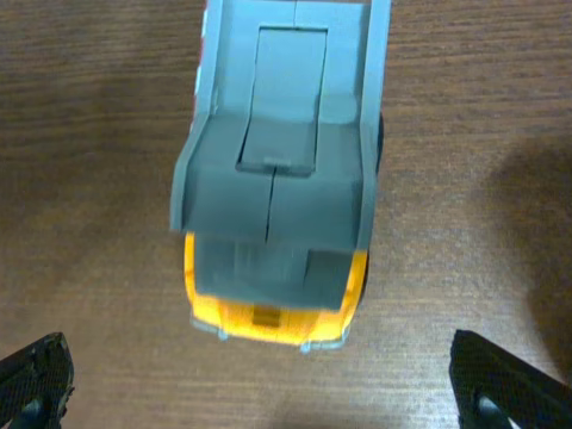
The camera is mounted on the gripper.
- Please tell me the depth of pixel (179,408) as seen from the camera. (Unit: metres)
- Approximately 0.161 metres
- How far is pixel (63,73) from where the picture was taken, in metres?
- Approximately 0.165 metres
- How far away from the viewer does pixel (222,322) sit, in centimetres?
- Approximately 11.9 centimetres
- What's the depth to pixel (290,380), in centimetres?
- Approximately 16.0 centimetres
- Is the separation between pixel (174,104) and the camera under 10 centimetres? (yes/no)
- No
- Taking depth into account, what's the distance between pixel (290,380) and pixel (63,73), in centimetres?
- Approximately 16.7 centimetres
